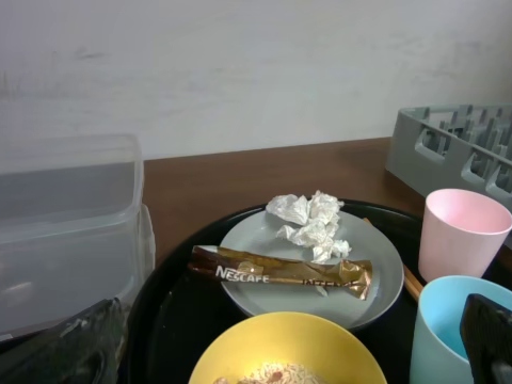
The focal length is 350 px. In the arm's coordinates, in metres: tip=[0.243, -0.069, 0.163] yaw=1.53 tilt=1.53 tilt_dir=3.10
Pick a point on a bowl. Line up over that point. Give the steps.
Bowl: pixel (273, 336)
Where the gripper would land: below the picture
Gap right in the picture ≈ -0.008 m
Gap up in the picture ≈ 0.107 m
Picture right, in the arm's axes = (cos(yaw), sin(yaw)) = (cos(1.53), sin(1.53)) = (0.041, 0.999)
Picture up, in the arm's axes = (-sin(yaw), cos(yaw)) = (-0.999, 0.041)
Move = gap right * picture right + gap up * picture up = -0.008 * (0.041, 0.999) + 0.107 * (-0.999, 0.041) = (-0.107, -0.004) m
New position = tip + move = (0.243, -0.069) + (-0.107, -0.004) = (0.136, -0.073) m
Length of the move = sqrt((-0.107)^2 + (-0.004)^2) = 0.107 m
Lined up before the move (within 0.02 m)? 0.107 >= 0.02, so no
